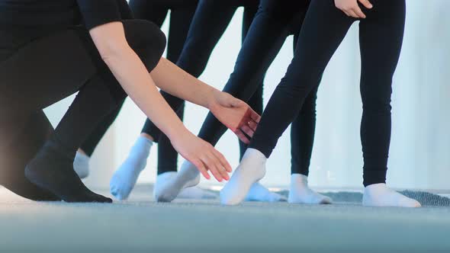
Distance of the white sock at (x=130, y=169) from the lens?
It's 10.8 feet away.
Which is farther away in this picture, the surface at (x=110, y=35) or the surface at (x=250, y=132)?
The surface at (x=250, y=132) is farther.
What's the range from the camera to the surface at (x=372, y=148)?
Its depth is about 8.8 feet.
